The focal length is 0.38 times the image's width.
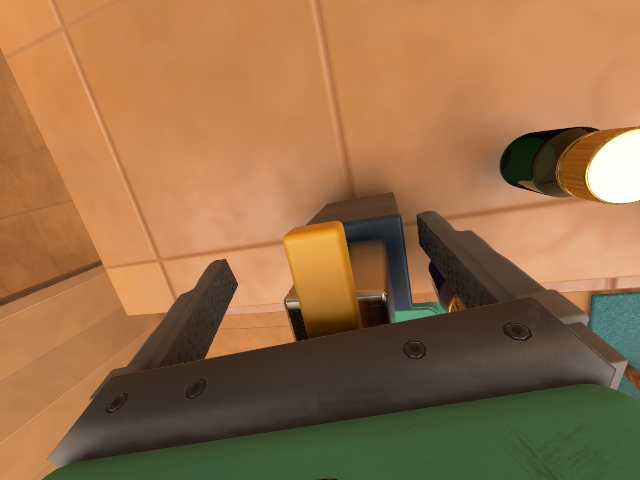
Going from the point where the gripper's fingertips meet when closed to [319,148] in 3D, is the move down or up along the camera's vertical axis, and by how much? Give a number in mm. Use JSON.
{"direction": "up", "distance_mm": 74}

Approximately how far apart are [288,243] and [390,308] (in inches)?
1.52

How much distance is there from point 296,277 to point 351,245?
0.055 metres

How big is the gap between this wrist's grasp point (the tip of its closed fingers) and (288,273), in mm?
88

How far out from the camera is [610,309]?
1034 millimetres

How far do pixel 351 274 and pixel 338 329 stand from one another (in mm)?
16

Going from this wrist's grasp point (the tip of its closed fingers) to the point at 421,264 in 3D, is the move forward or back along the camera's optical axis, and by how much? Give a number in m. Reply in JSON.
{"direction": "forward", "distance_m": 0.052}

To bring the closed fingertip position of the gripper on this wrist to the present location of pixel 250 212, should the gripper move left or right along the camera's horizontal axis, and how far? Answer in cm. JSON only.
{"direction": "left", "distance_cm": 6.0}

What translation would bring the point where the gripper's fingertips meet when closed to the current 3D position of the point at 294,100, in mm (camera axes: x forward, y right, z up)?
(34, -19, 106)

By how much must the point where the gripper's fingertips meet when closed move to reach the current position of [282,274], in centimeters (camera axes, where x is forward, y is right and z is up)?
(8.2, -3.4, -2.4)

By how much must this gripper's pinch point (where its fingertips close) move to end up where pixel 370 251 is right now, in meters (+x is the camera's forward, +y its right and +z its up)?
(-0.043, 0.020, 0.002)

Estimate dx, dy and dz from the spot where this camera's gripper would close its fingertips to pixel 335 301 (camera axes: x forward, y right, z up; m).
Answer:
(-0.081, 0.003, -0.010)

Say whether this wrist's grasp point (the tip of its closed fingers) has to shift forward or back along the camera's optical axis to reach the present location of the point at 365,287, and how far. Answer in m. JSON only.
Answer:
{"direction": "back", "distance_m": 0.072}

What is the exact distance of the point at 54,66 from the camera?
0.717 feet

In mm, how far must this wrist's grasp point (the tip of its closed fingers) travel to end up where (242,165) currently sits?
108

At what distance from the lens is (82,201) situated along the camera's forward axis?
25.8 centimetres

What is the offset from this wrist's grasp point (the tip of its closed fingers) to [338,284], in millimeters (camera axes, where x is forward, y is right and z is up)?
(-83, 4, -5)

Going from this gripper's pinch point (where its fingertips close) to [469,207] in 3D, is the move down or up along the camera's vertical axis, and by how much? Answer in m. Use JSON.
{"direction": "up", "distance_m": 0.029}

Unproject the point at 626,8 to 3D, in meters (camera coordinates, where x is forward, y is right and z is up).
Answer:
(0.137, 0.161, 0.122)

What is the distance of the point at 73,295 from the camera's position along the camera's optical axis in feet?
3.918
